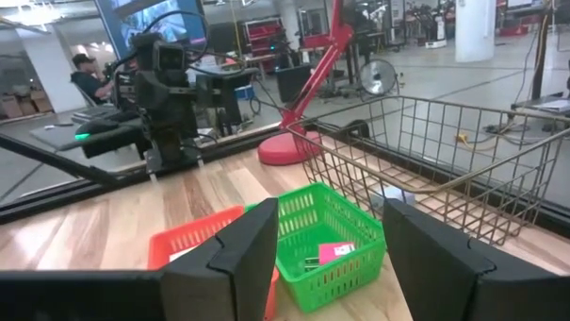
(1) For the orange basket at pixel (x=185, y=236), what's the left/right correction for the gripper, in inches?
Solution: 5.9 in to the left.
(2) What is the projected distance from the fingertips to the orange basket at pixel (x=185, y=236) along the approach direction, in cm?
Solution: 21.2 cm.
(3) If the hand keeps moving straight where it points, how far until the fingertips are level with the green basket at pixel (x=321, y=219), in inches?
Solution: 10.4 in.
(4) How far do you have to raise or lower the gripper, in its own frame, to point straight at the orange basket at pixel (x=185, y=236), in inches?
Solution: 6.3 in down.
